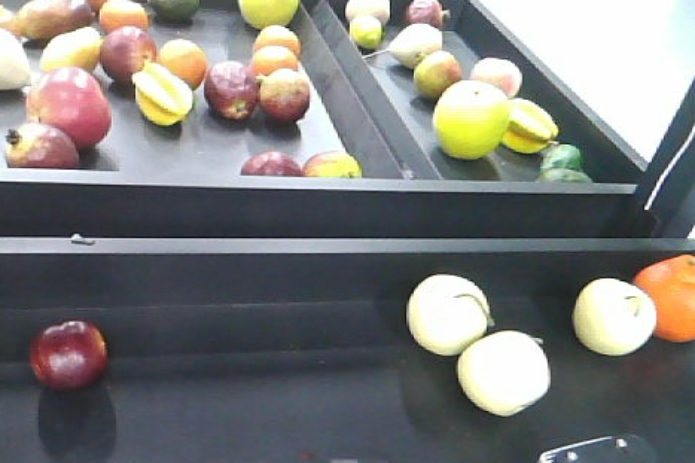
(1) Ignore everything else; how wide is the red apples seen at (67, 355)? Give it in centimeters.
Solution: 6 centimeters
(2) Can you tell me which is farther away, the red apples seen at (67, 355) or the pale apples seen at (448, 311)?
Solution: The pale apples
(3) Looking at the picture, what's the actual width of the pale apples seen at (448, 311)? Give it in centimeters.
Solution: 8 centimeters
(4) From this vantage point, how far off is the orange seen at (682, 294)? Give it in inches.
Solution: 31 inches
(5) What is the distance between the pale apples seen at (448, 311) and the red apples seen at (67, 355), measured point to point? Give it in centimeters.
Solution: 35 centimeters
